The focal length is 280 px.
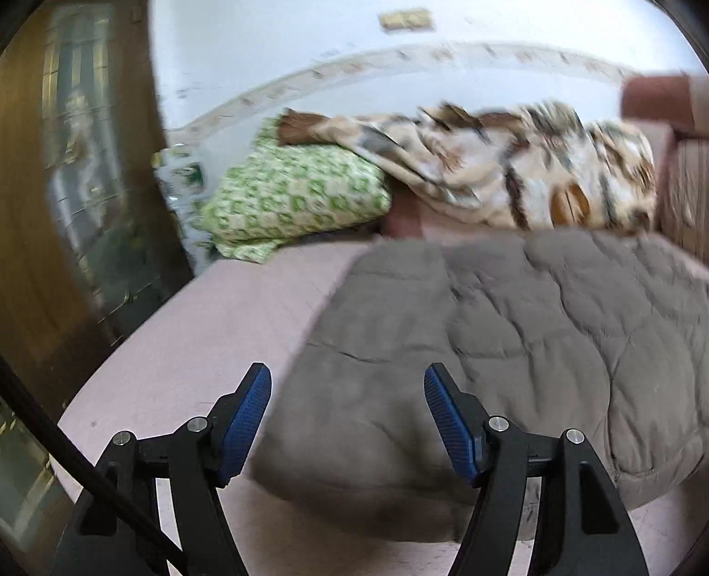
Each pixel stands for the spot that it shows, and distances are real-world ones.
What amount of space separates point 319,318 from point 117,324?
0.905m

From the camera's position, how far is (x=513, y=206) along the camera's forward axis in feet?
1.815

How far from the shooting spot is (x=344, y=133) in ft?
1.951

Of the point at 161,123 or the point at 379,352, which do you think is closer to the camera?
the point at 379,352

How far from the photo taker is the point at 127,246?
0.762 meters

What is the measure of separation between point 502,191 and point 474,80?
0.472m

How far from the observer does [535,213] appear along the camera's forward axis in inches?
21.15

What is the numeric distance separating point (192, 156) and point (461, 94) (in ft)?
3.167

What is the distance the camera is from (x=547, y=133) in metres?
0.581

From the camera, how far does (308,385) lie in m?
0.184

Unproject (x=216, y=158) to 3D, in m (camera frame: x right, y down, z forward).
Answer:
(-0.562, -0.534, 0.970)

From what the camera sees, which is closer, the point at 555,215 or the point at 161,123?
the point at 555,215

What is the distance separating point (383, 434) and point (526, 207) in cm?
61.4

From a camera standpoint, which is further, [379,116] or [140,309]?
[140,309]

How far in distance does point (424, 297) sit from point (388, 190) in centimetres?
46.0

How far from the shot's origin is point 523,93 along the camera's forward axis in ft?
2.098

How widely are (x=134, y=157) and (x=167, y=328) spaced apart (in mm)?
787

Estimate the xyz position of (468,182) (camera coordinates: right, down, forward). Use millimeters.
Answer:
(255, -235, 563)

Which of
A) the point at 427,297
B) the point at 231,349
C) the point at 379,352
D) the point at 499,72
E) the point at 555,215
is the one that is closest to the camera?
the point at 379,352

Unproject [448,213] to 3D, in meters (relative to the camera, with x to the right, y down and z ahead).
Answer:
(0.210, -0.167, 0.589)

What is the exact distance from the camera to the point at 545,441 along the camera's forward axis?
2.47 inches

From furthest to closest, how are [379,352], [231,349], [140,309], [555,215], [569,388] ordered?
1. [140,309]
2. [555,215]
3. [231,349]
4. [379,352]
5. [569,388]

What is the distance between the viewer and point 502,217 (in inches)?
22.31
